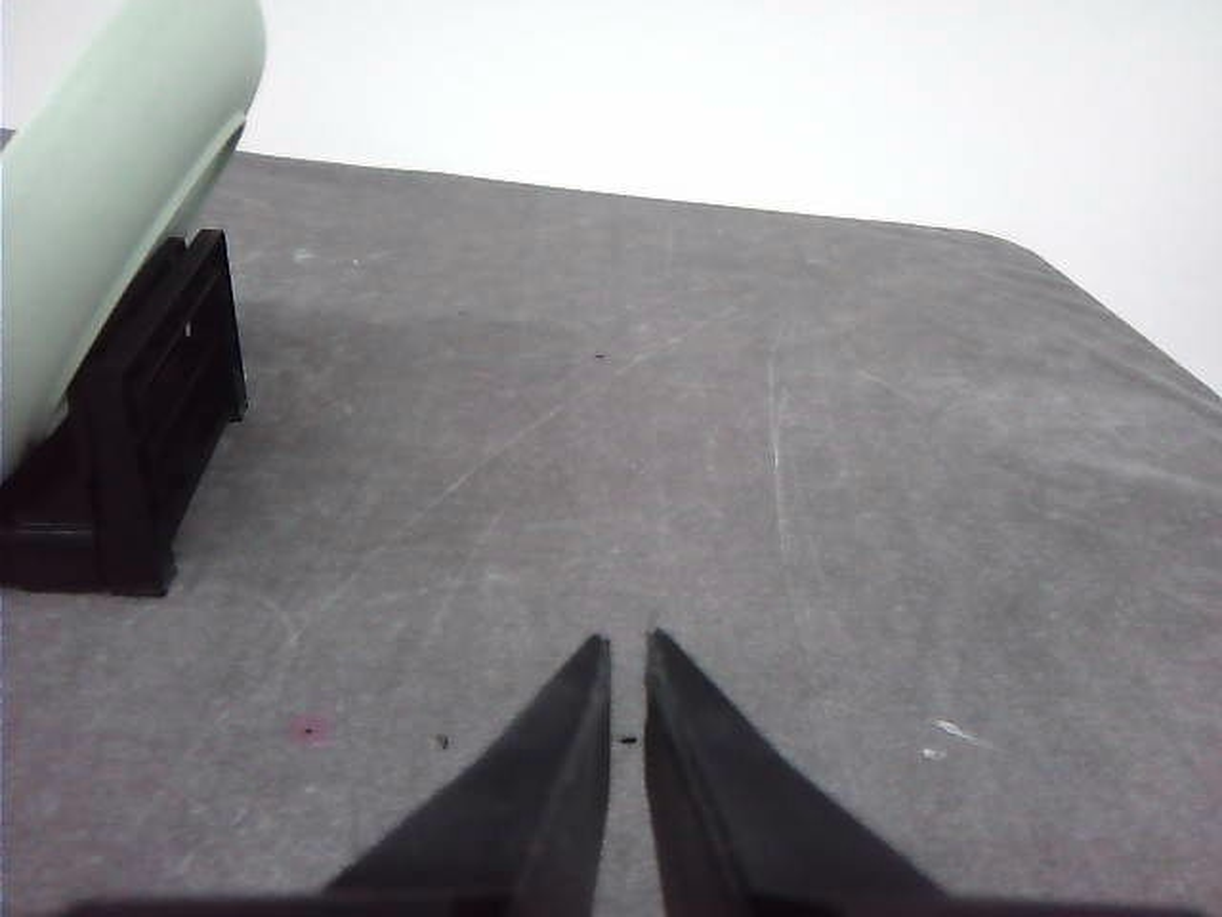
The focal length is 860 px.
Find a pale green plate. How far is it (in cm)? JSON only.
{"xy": [105, 213], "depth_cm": 20.0}
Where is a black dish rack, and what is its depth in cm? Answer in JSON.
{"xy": [134, 430], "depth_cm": 24.7}
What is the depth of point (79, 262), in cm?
19.9
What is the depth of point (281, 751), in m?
0.233
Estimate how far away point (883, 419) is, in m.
0.436
